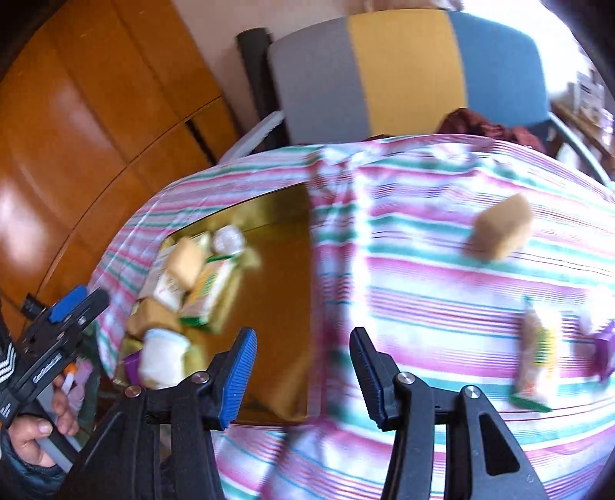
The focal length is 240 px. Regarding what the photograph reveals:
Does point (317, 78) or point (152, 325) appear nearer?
point (152, 325)

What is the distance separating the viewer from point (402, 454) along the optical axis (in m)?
0.04

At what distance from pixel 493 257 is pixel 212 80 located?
1572mm

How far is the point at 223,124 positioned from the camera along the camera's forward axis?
1162 millimetres

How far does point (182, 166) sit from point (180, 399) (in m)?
1.24

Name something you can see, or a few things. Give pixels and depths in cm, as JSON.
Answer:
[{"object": "loose sponge", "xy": [499, 226], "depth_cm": 17.9}, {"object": "striped desk", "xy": [423, 276], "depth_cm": 22.4}]

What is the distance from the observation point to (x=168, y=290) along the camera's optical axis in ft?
0.99

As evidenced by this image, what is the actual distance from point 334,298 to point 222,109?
4.677ft

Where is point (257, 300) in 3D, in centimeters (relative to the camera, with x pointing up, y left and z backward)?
(-3.9, 5.5, -28.2)

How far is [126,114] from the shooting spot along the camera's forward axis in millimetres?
658

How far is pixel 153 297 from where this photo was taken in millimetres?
274

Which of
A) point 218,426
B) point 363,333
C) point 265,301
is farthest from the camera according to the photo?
point 265,301

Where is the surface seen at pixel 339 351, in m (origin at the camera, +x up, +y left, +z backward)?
(-0.074, -0.033, -0.200)

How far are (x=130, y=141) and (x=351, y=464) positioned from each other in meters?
1.23

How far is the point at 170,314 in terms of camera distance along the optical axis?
0.918 ft

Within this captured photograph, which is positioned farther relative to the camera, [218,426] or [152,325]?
[152,325]

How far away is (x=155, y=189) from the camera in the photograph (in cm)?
90.9

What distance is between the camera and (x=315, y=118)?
84.0 cm
